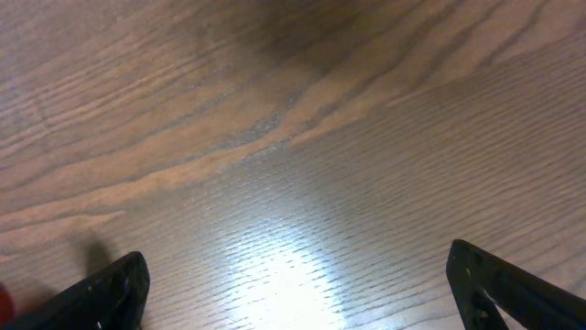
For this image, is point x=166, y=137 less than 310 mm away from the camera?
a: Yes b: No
a
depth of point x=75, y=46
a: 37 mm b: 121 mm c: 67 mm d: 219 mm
d
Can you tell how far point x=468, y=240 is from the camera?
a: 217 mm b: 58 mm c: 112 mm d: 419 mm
a
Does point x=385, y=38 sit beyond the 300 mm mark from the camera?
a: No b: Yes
a
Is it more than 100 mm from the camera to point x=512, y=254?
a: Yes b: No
a
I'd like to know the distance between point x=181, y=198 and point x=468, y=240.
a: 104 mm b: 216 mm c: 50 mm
b
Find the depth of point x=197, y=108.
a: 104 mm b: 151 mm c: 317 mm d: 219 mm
d
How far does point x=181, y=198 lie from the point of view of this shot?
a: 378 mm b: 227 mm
b
